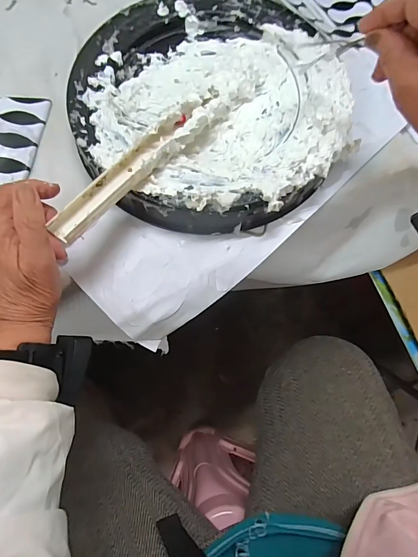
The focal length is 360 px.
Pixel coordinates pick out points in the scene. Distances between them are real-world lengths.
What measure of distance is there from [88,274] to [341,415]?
0.336 m

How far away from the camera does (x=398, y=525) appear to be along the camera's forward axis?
1.004ft

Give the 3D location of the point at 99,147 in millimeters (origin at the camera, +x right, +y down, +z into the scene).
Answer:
(-101, -120, 331)

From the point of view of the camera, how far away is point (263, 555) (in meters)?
0.302

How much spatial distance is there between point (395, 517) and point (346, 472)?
84 millimetres

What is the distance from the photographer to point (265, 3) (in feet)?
1.310

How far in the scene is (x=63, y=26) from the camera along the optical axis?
0.436 metres

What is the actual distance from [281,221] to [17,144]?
0.283 metres

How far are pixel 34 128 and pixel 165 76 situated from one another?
0.490 ft

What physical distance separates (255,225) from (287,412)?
10.30 inches

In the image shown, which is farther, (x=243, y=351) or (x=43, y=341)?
(x=243, y=351)

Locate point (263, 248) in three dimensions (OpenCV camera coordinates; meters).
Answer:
(0.053, -0.029, 0.354)

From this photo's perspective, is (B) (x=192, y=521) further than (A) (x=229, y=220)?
Yes

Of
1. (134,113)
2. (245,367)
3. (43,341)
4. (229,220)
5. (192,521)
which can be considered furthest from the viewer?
(245,367)

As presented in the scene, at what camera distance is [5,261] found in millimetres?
270

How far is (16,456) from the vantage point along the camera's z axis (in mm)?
235

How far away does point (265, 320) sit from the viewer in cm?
103.5

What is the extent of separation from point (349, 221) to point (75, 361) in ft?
1.121

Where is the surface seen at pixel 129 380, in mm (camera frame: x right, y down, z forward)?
(-198, 253, 893)

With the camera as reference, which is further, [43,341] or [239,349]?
[239,349]

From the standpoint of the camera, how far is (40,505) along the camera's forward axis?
23.6 cm

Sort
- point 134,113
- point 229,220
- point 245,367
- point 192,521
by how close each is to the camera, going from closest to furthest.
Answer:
point 229,220 → point 134,113 → point 192,521 → point 245,367

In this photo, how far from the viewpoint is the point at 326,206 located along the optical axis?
373mm
